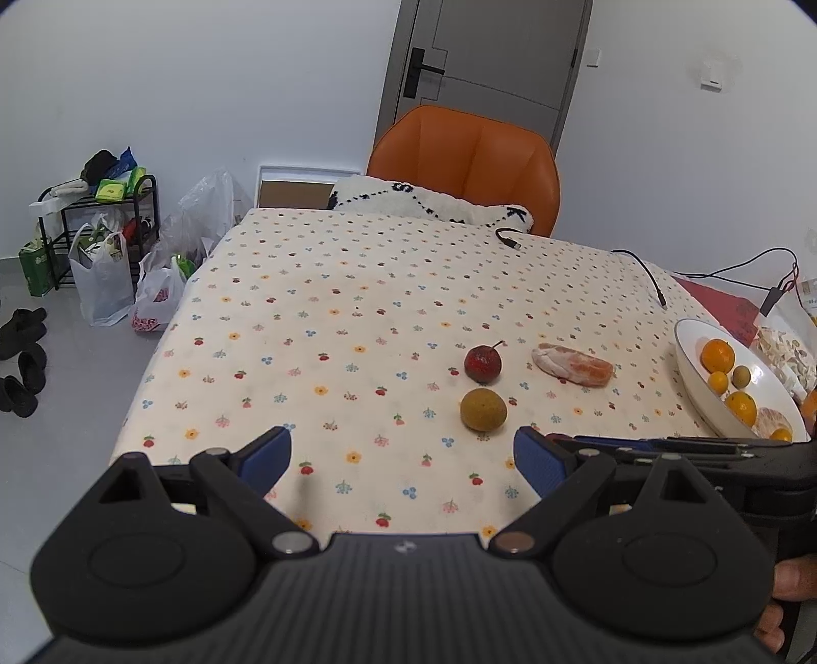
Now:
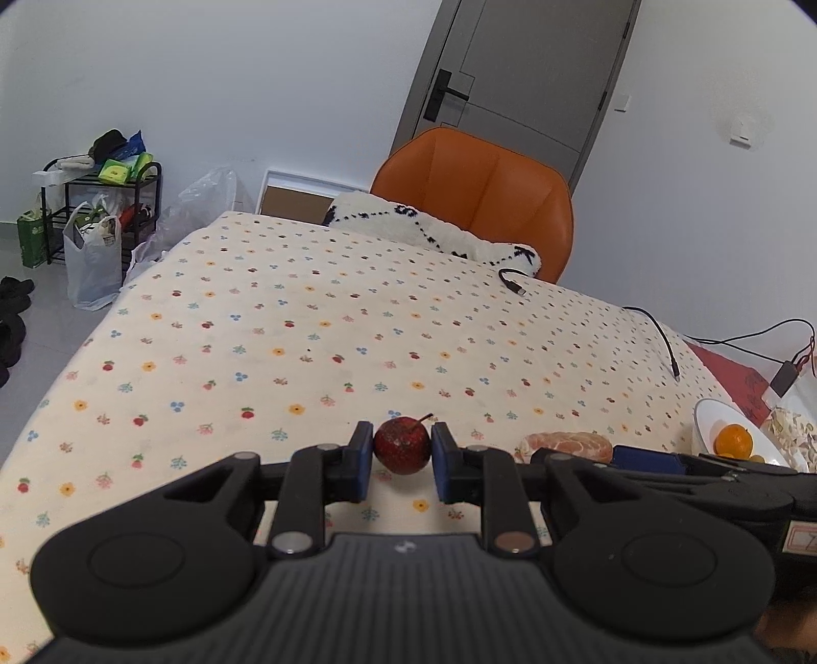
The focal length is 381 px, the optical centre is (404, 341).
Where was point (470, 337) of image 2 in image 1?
[479, 286]
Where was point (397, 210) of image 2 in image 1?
[394, 187]
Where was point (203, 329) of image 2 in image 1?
[269, 304]
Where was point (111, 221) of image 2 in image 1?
[116, 237]
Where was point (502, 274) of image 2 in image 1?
[498, 233]
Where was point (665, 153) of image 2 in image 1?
[640, 103]
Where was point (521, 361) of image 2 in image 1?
[524, 301]
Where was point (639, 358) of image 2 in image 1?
[628, 292]
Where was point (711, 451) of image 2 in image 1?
[699, 367]
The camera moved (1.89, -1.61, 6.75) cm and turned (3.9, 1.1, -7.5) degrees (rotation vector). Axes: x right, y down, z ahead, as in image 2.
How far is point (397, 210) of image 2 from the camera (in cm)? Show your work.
Match in image 1: (394, 187)
Lens distortion: too large to triangulate
Estimated depth ~ 77.4 cm
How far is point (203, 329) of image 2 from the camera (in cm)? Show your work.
Match in image 1: (269, 304)
Lens distortion: too large to triangulate
Estimated depth ~ 21.5 cm
